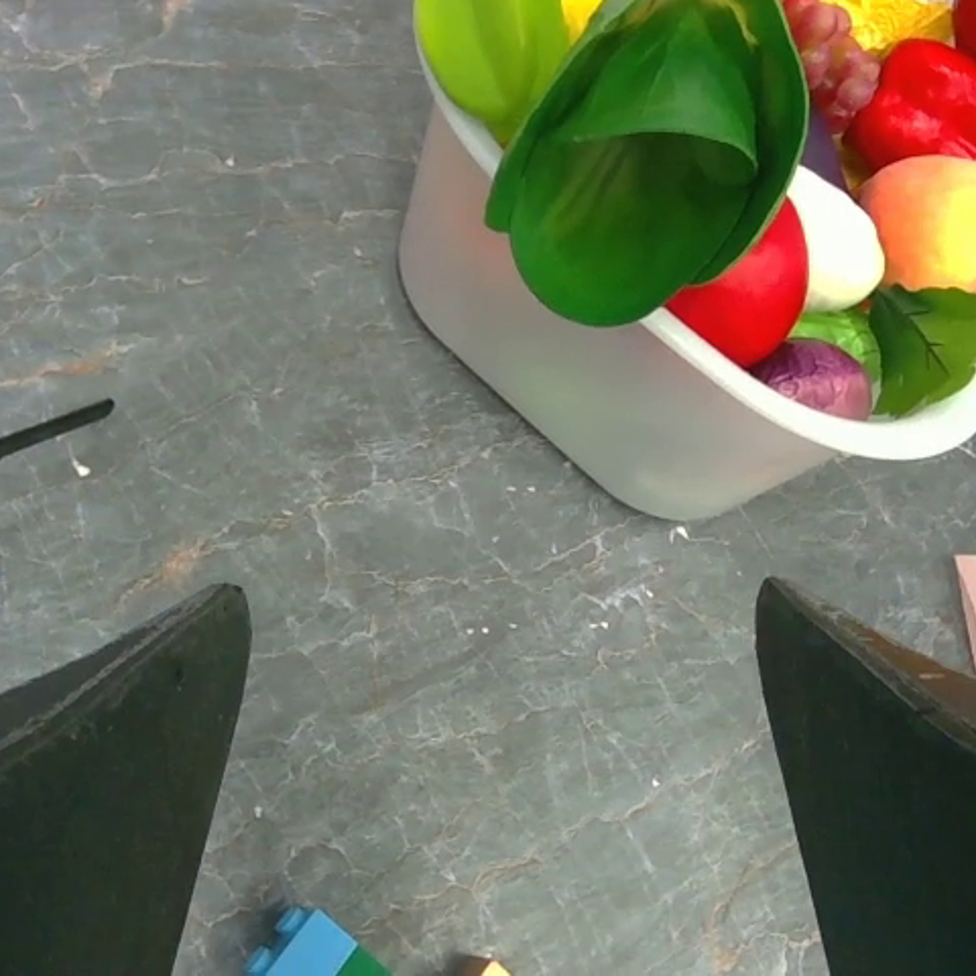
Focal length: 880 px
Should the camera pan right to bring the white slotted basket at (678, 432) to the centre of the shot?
yes
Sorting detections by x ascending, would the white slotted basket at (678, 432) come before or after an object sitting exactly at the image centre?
after
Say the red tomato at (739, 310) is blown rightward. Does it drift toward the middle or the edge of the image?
the edge
